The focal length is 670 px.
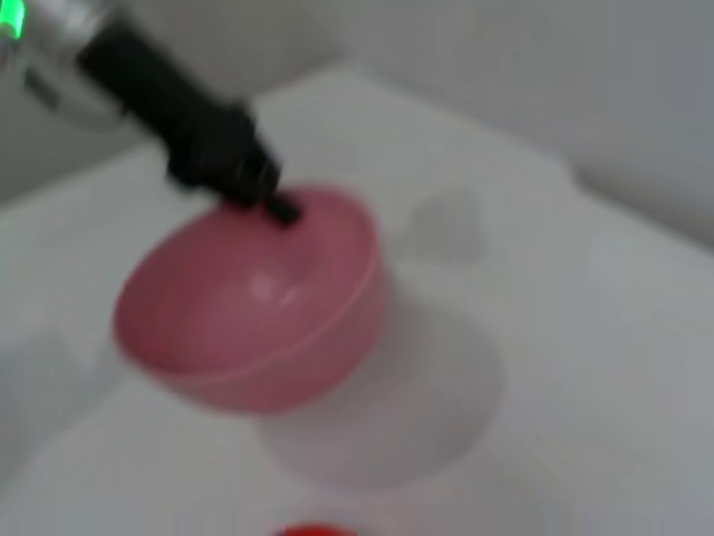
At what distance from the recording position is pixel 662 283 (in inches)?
17.18

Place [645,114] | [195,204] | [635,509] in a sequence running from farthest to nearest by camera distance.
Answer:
[195,204] → [645,114] → [635,509]

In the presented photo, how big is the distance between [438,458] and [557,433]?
0.07 m

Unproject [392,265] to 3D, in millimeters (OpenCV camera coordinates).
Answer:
(21, -3, 518)

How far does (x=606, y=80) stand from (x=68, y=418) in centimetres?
43.6

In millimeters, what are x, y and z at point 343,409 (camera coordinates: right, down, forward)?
(-13, 85, 413)

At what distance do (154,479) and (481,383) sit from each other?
202 millimetres

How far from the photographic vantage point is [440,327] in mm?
450

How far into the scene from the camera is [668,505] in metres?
0.33

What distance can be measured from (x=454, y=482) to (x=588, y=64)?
0.30 m

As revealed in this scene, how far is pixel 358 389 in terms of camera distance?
42.3cm

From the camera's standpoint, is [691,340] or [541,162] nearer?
[691,340]

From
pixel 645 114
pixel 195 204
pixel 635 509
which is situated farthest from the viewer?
pixel 195 204

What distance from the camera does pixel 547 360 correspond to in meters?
0.41

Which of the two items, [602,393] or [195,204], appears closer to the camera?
[602,393]

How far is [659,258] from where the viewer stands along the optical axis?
17.91 inches

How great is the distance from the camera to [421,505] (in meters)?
0.35

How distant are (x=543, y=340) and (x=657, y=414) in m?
0.08

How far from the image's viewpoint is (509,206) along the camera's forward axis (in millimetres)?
541

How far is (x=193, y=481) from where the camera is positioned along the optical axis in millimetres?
396

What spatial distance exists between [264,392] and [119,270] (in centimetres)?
33.2

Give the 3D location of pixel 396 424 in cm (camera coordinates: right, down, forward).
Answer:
(1.9, 9.1, 39.5)

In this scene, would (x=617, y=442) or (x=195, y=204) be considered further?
(x=195, y=204)
